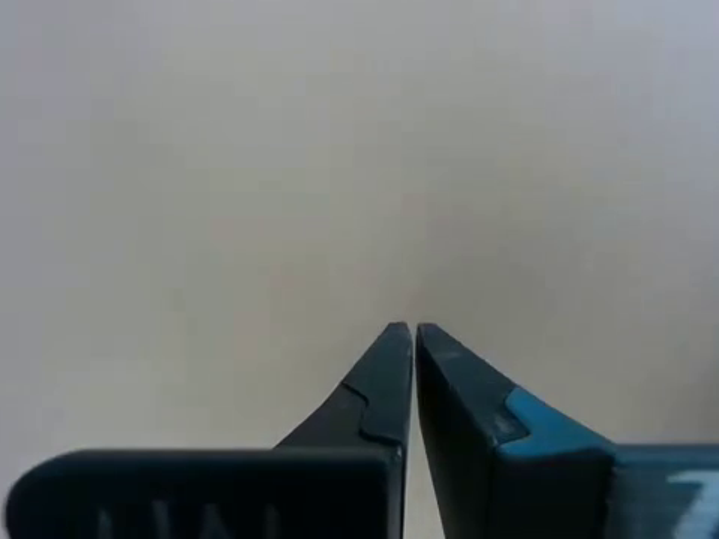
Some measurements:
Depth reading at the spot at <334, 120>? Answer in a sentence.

The distance from the camera to the spot at <334, 120> is 101 millimetres.

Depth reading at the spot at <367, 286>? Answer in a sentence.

The distance from the camera to the spot at <367, 286> is 104 millimetres.

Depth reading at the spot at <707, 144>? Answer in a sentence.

The distance from the camera to the spot at <707, 144> is 87 millimetres.

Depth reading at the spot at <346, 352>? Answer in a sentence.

The distance from the camera to the spot at <346, 352> is 106 millimetres.

